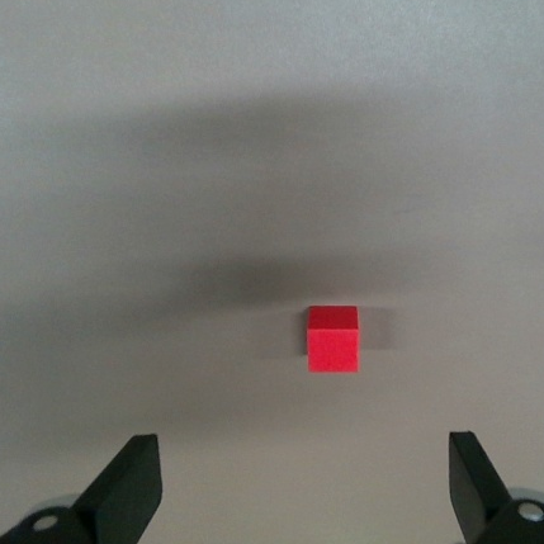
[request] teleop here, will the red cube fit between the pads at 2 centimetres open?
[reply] No
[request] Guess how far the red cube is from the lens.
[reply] I'd estimate 33.4 centimetres.
